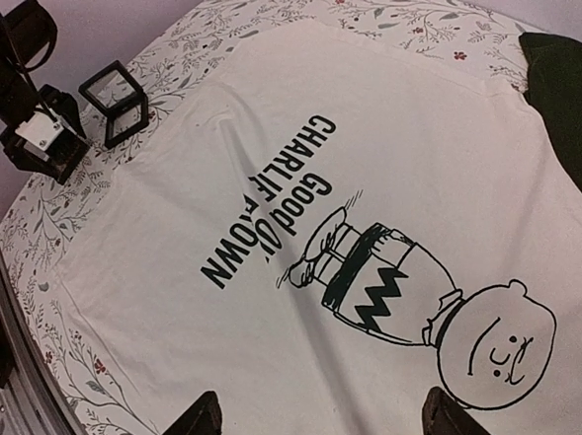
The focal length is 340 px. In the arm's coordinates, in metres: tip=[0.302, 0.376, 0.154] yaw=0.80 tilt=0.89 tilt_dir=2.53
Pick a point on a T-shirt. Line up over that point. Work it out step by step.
T-shirt: pixel (352, 231)
Where the gripper would land: (361, 394)
Error right in the picture ≈ 0.000 m
Error up in the picture ≈ 0.125 m
Picture right, in the arm's axes = (cos(yaw), sin(yaw)) = (cos(0.80), sin(0.80)) = (0.697, 0.717)
Picture up, in the arm's axes = (-sin(yaw), cos(yaw)) = (-0.717, 0.697)
Move = error right × picture right + error up × picture up = 0.000 × (0.697, 0.717) + 0.125 × (-0.717, 0.697) = (-0.090, 0.087) m
Target = tip + move = (0.302, 0.376) + (-0.090, 0.087) = (0.212, 0.463) m
Distance to move = √((-0.090)² + 0.087²) = 0.125 m
Lined up already (within 0.02 m)? 0.125 ≥ 0.02, so no
